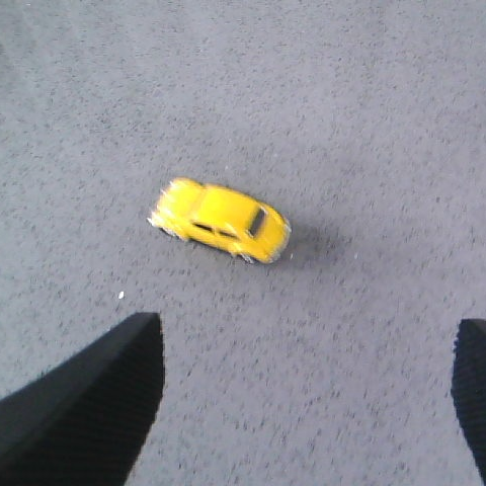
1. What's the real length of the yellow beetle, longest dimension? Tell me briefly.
Around 99 millimetres long.
